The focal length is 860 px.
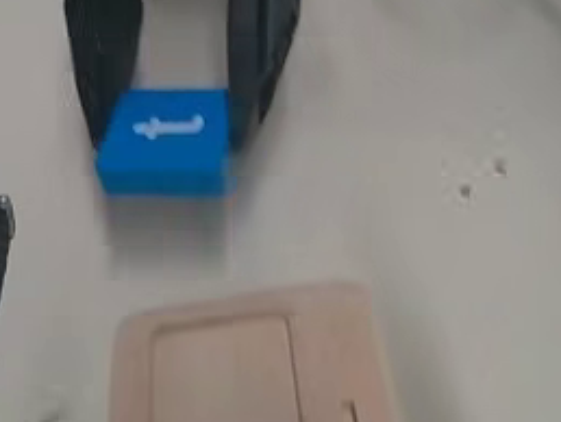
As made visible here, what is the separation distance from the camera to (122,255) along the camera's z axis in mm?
248

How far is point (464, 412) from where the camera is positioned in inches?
8.18

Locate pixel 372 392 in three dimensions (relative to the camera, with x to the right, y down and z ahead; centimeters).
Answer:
(2.2, 4.4, 21.3)

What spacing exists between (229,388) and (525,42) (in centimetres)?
16.0

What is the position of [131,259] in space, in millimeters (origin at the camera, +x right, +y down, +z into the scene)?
(-43, 14, 247)

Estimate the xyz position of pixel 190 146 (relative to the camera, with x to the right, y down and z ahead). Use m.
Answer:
(-0.025, -0.017, 0.231)

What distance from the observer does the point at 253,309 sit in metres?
0.231

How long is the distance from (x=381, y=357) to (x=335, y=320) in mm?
16

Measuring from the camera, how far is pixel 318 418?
0.209 meters

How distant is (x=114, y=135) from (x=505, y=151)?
0.117 m

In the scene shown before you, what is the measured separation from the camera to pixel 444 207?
0.250 m

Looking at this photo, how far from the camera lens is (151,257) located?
0.247m

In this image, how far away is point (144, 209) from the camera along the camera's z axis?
259 millimetres

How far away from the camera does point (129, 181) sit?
23.1cm

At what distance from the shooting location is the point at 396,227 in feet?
0.810

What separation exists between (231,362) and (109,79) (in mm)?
90
